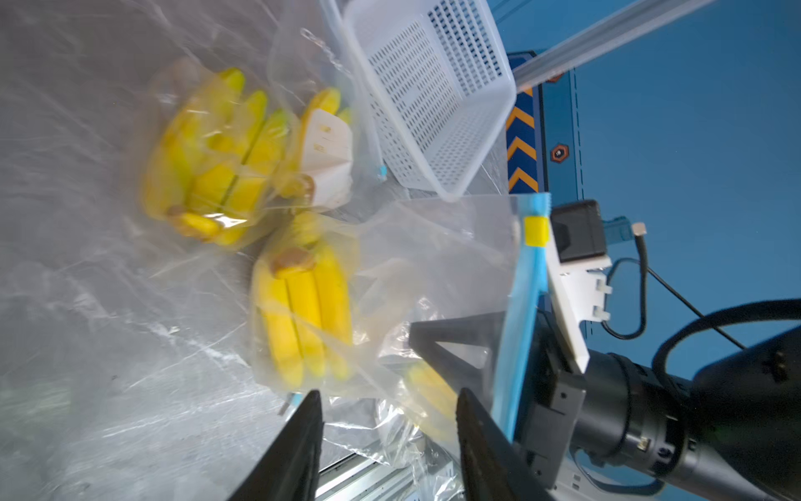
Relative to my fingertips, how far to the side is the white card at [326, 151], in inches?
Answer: Left by 2.3 inches.
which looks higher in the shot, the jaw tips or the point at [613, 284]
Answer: The point at [613, 284].
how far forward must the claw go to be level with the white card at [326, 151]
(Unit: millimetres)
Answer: Approximately 200 millimetres.
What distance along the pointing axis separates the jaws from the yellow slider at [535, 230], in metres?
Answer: Approximately 0.063 metres.
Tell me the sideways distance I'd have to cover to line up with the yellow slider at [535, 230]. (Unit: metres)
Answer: Right by 0.070 metres.
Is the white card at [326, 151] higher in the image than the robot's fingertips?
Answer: Yes.
